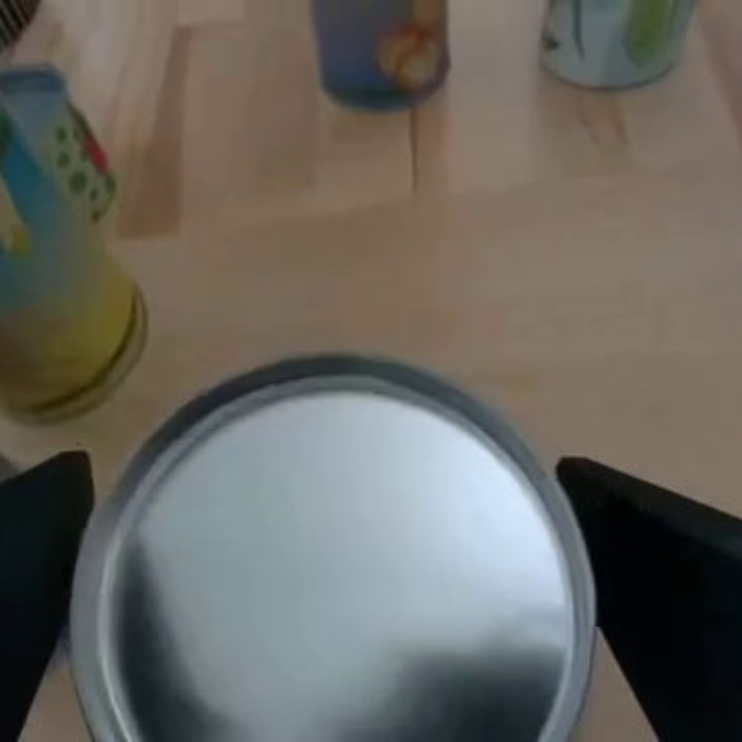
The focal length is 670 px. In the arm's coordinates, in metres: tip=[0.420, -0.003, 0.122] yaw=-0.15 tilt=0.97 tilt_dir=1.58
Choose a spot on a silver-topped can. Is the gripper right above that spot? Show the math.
Silver-topped can: pixel (334, 555)
Spot straight below the gripper: (340, 493)
Gap right in the picture ≈ 0.000 m
Gap up in the picture ≈ -0.013 m
Picture right, in the arm's axes = (cos(yaw), sin(yaw)) = (cos(-0.15), sin(-0.15)) = (0.989, -0.149)
Picture up, in the arm's axes = (-sin(yaw), cos(yaw)) = (0.149, 0.989)
Move = gap right · picture right + gap up · picture up = 0.000 · (0.989, -0.149) + (-0.013) · (0.149, 0.989) = (-0.002, -0.013) m
Target = tip + move = (0.420, -0.003) + (-0.002, -0.013) = (0.418, -0.016) m
Distance to move = √((-0.002)² + (-0.013)²) = 0.013 m
Lined up (within 0.02 m)? 0.013 < 0.02, so yes
